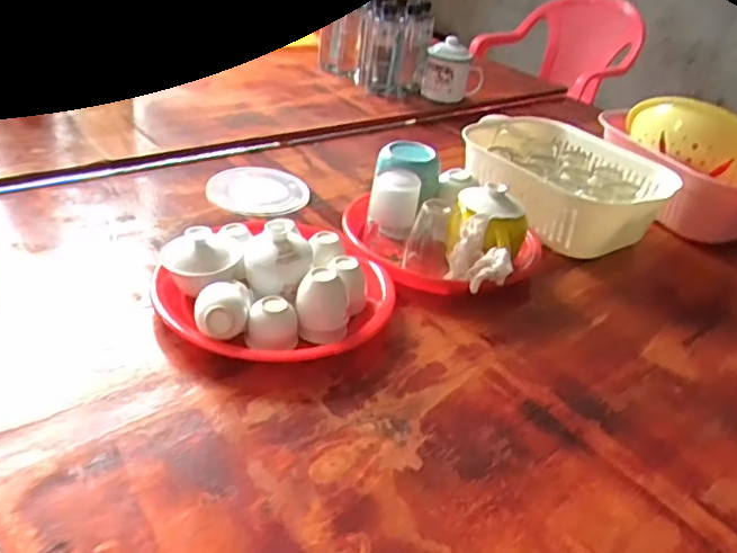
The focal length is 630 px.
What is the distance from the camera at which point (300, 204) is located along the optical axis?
89.4 cm

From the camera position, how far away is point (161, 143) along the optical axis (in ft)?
3.353

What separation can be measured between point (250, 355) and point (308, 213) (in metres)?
0.322

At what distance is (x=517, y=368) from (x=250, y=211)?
1.381 ft

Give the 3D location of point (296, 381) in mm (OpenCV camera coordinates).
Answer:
(-69, 99, 599)

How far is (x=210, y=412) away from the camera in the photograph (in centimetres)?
55.5

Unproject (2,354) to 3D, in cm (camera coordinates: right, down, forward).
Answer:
(-35.3, 7.5, 60.0)

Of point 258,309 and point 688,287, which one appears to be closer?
point 258,309

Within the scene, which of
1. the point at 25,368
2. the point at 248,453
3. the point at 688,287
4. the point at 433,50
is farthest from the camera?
the point at 433,50

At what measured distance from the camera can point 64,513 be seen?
0.456 meters

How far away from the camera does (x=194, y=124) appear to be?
3.544ft

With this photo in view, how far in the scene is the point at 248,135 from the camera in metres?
1.064

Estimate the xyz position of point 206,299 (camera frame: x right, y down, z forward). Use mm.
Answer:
(-159, 22, 617)

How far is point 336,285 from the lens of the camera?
0.634m

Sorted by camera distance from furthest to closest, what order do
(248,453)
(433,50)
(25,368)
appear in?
(433,50) → (25,368) → (248,453)

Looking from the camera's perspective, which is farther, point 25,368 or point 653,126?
point 653,126

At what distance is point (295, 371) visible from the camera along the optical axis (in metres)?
0.611

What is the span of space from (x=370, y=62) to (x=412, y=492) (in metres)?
1.030

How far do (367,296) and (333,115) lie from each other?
1.962 feet

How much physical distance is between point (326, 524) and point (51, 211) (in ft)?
1.852

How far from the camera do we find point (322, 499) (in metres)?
0.496

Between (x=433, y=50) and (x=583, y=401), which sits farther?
(x=433, y=50)

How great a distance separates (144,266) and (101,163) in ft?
0.814
